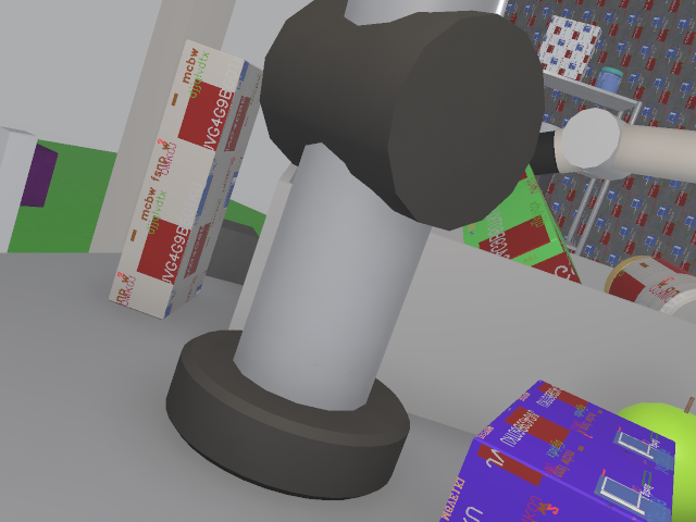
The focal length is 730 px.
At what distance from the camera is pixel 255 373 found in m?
0.36

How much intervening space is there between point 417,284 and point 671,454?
0.19 meters

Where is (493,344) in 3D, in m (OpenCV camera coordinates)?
(0.097, 0.055, 0.486)

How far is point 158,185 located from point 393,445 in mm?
244

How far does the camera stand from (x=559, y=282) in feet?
1.57

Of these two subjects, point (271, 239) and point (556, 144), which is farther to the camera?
point (556, 144)

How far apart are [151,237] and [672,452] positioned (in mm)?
339

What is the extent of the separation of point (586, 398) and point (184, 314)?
0.29m

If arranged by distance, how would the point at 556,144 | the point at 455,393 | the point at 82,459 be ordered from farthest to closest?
the point at 556,144 > the point at 455,393 > the point at 82,459

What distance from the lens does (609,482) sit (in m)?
0.26

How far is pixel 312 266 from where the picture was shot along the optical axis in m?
0.34

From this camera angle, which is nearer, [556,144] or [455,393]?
[455,393]

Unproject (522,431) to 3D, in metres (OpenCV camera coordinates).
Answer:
(0.068, 0.066, 0.285)

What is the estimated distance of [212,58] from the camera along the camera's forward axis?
47.2cm

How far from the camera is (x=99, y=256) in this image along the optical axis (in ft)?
1.96

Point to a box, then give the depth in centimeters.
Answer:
[188,181], 48.6 centimeters

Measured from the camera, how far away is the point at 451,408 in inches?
19.44

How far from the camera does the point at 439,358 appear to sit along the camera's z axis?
0.49 metres

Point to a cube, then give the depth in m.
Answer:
(233, 252), 0.656 m
